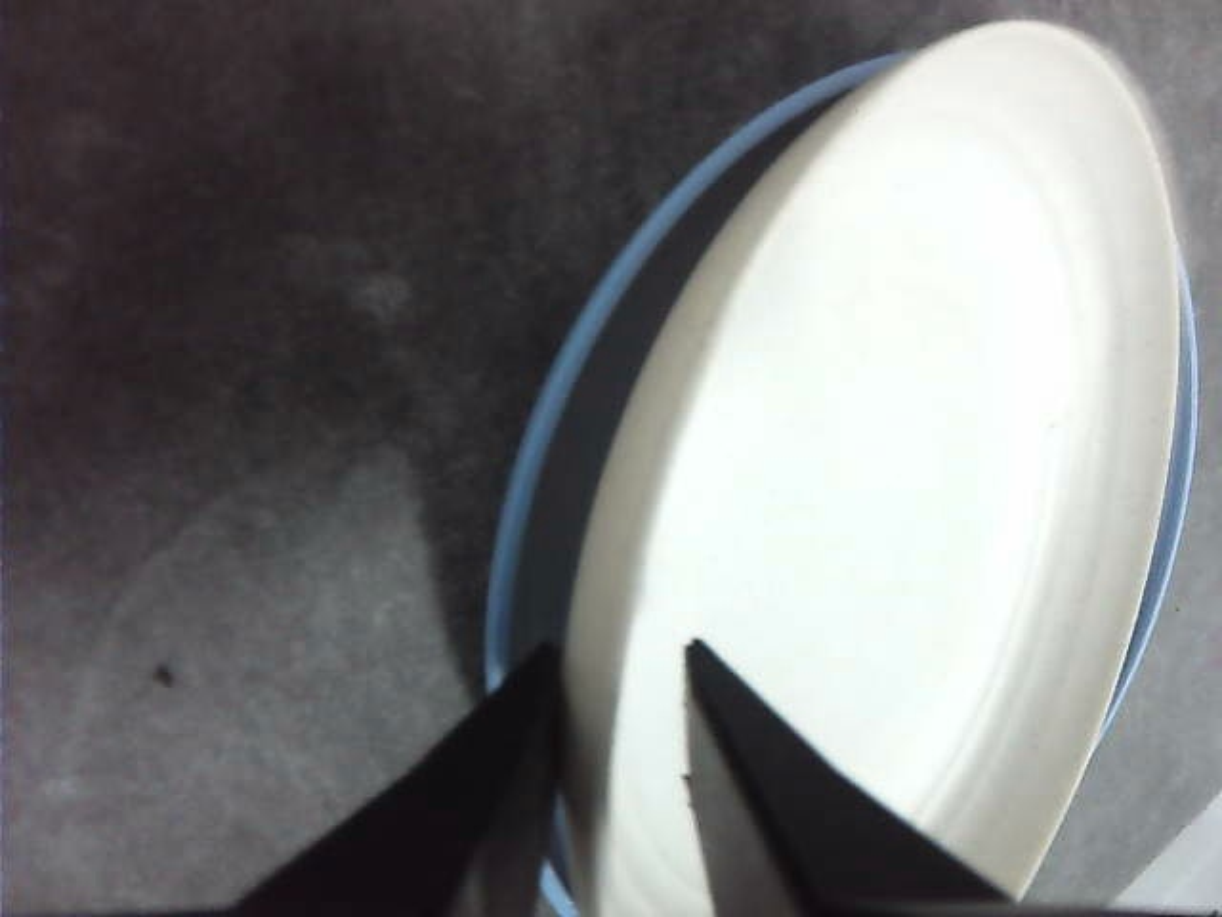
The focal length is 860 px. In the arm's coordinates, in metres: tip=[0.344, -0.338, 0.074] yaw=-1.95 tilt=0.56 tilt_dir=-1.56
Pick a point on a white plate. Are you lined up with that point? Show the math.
White plate: at (884, 476)
Where the gripper would land: (507, 584)
Error right in the picture ≈ 0.085 m
Error up in the picture ≈ 0.014 m
Picture right, in the arm's axes = (cos(yaw), sin(yaw)) = (cos(-1.95), sin(-1.95)) = (-0.370, -0.929)
Picture up, in the arm's axes = (-sin(yaw), cos(yaw)) = (0.929, -0.370)
Move = error right × picture right + error up × picture up = 0.085 × (-0.370, -0.929) + 0.014 × (0.929, -0.370) = (-0.018, -0.084) m
New position = tip + move = (0.344, -0.338) + (-0.018, -0.084) = (0.326, -0.422) m
Distance to move = √((-0.018)² + (-0.084)²) = 0.086 m
Lined up (within 0.02 m)? 0.086 ≥ 0.02, so no
